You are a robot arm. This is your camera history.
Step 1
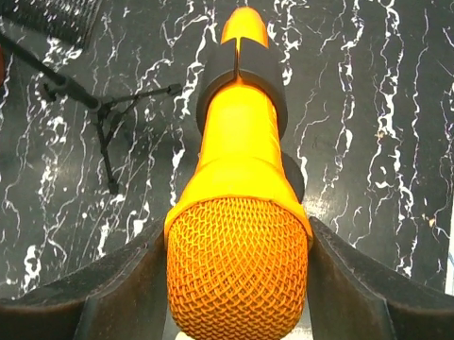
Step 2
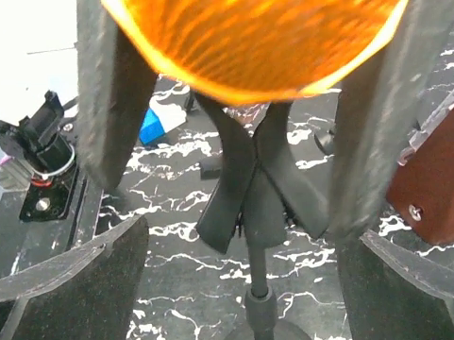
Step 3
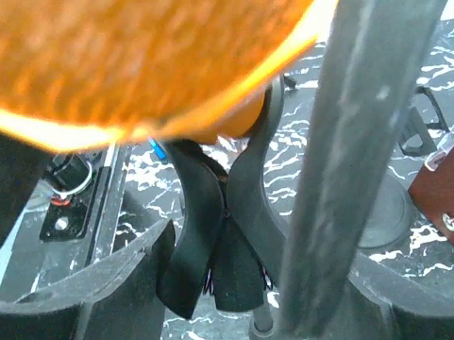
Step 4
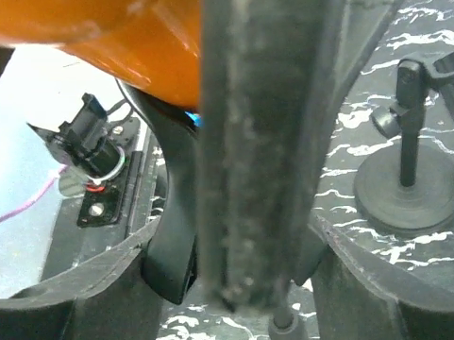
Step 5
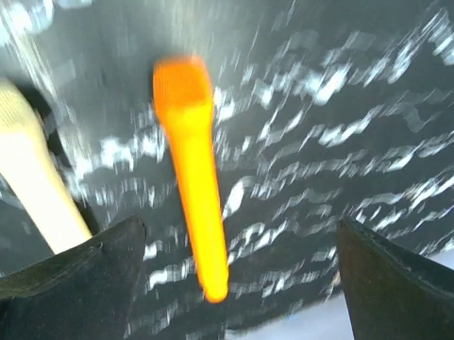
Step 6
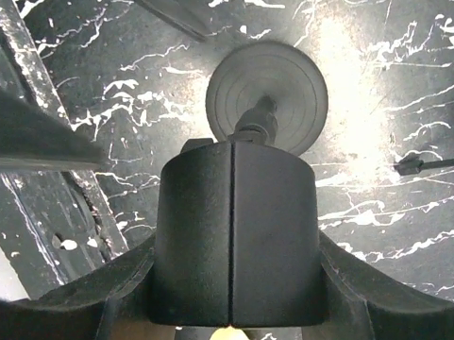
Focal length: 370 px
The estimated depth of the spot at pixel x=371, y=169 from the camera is 34 cm.
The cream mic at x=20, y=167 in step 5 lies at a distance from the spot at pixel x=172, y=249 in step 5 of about 16 cm.
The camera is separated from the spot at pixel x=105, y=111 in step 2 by 7 cm.
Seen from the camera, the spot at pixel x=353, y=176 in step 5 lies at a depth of 39 cm.
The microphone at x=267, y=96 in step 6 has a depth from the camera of 32 cm.
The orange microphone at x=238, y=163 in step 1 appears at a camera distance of 13 cm.
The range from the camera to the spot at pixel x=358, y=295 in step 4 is 9 cm.
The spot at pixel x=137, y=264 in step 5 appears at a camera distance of 14 cm.
